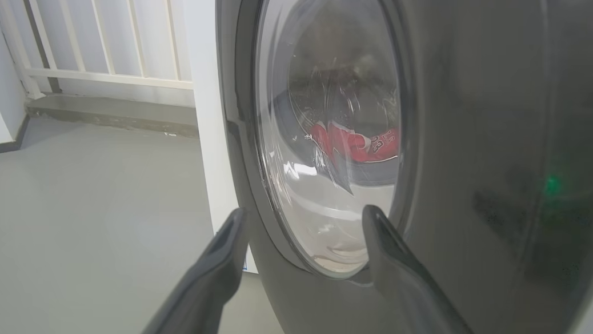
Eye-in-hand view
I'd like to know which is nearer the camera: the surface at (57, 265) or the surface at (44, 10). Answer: surface at (57, 265)
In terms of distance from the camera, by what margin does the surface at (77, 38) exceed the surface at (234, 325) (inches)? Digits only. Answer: 26.8
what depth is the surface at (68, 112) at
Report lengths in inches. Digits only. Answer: 47.5
